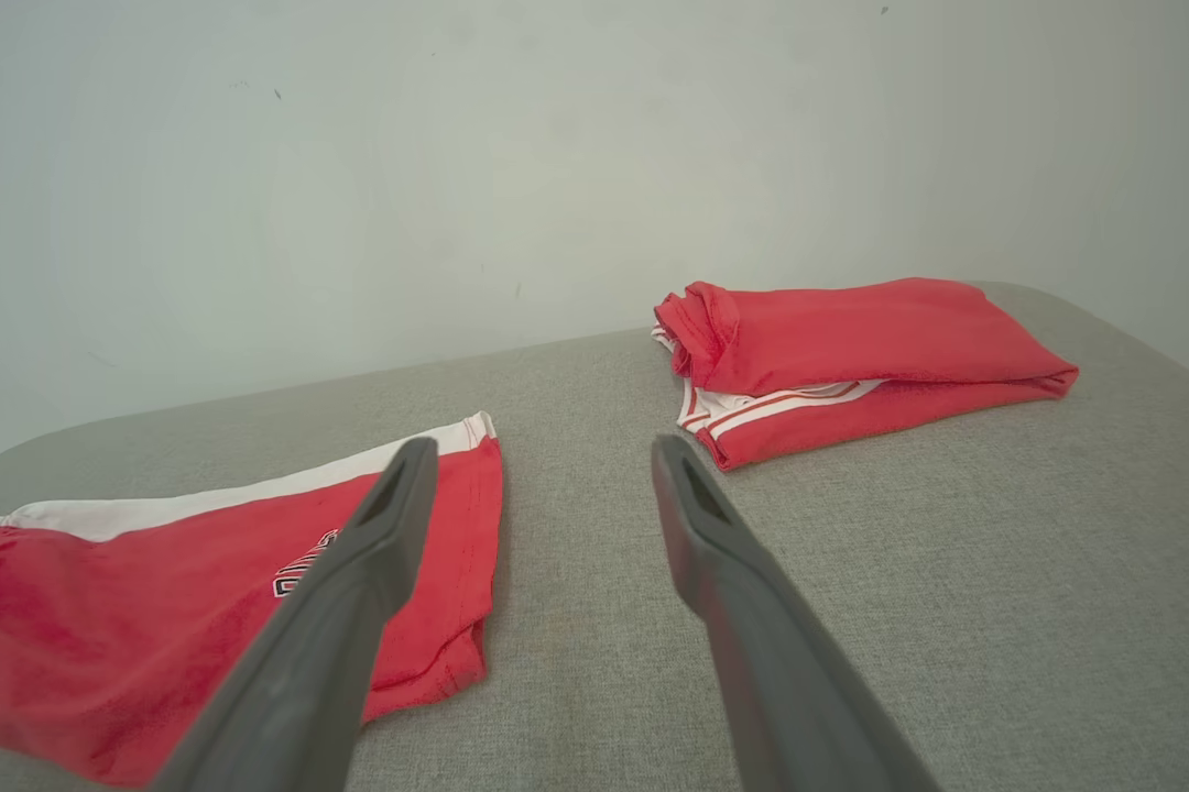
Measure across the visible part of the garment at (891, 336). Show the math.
True size ~ 19.6 cm
Endpoints: (684, 382), (1004, 312)
Size in pixels = sqrt((1004 - 684)**2 + (382 - 312)**2) = 328 px
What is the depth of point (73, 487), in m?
0.404
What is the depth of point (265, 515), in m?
0.291
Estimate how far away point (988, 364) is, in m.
0.278
